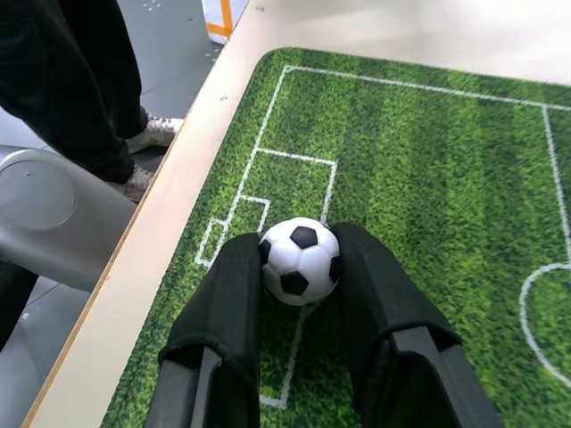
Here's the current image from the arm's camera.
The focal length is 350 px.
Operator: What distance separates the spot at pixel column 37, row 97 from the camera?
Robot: 56.3 cm or so.
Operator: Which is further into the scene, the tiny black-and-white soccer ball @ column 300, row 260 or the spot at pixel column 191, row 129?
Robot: The spot at pixel column 191, row 129 is further away.
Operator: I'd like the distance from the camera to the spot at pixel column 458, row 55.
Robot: Maybe 15.3 cm.
